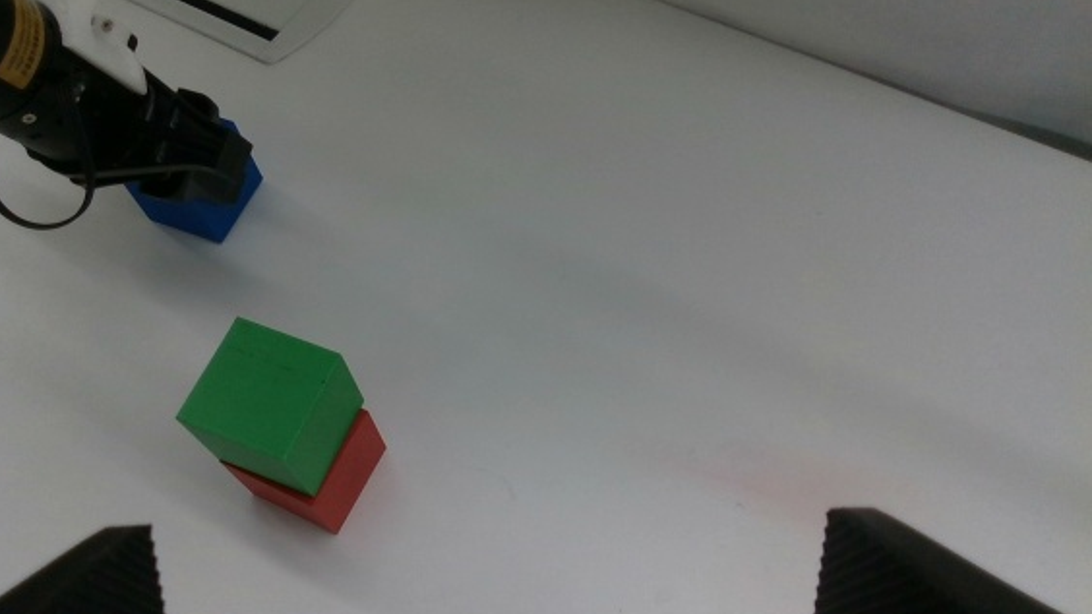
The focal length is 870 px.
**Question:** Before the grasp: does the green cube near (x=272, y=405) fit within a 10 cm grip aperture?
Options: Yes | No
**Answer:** Yes

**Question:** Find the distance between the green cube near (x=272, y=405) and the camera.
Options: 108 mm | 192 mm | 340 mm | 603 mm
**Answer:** 340 mm

